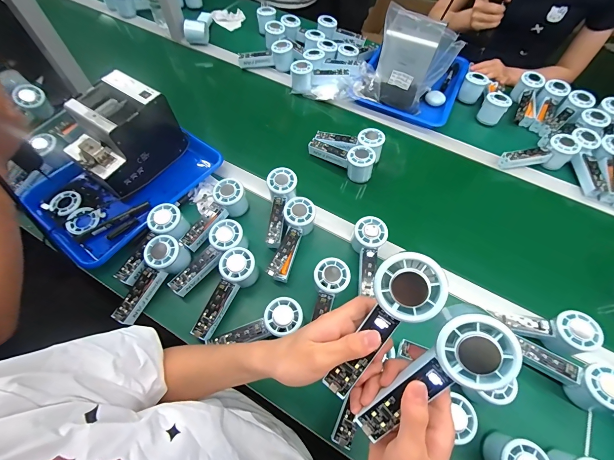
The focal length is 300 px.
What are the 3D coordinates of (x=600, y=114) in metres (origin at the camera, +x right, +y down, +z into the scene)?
(0.690, -0.271, 0.695)

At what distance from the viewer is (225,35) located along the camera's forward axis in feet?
3.13

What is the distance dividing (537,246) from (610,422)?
56.5 centimetres

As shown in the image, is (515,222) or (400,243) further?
(400,243)

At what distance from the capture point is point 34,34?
658 millimetres

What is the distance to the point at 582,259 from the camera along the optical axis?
81.1 centimetres

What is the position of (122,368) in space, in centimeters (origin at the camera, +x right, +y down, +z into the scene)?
(-18.4, 13.8, 29.3)

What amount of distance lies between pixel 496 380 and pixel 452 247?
893 mm

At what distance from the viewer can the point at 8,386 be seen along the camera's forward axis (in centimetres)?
19.0

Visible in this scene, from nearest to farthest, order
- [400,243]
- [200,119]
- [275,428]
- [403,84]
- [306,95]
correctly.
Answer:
[275,428] → [403,84] → [306,95] → [400,243] → [200,119]

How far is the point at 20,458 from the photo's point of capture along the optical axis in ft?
0.57

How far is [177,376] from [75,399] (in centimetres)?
13.4

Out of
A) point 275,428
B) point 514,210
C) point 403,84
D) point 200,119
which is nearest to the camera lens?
point 275,428

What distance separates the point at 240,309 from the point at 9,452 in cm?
34.9

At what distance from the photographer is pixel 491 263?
975 millimetres

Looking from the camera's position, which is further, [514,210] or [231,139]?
[231,139]

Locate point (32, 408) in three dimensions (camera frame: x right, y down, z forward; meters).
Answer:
(-0.178, 0.116, 0.192)

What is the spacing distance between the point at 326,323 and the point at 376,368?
69 mm

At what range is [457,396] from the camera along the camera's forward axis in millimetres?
390

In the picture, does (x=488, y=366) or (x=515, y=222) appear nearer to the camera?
(x=488, y=366)

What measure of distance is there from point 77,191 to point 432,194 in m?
1.00

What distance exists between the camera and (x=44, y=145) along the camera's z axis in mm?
604

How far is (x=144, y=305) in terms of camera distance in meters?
0.49
